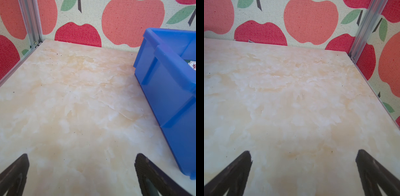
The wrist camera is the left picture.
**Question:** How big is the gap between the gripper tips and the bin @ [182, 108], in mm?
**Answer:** 143

